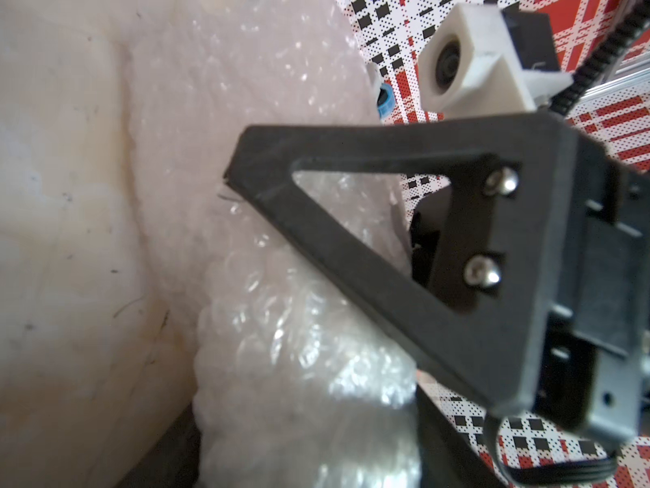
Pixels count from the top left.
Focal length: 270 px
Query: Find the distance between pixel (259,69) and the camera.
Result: 7.8 centimetres.
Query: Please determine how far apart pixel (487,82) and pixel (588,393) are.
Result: 11.1 centimetres.
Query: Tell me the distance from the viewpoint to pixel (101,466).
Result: 6.7 centimetres.
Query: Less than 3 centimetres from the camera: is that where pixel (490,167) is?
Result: No.
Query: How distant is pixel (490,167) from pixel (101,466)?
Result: 12.4 centimetres.
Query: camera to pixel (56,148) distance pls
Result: 6.7 centimetres.
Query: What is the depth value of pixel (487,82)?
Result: 12.0 centimetres.
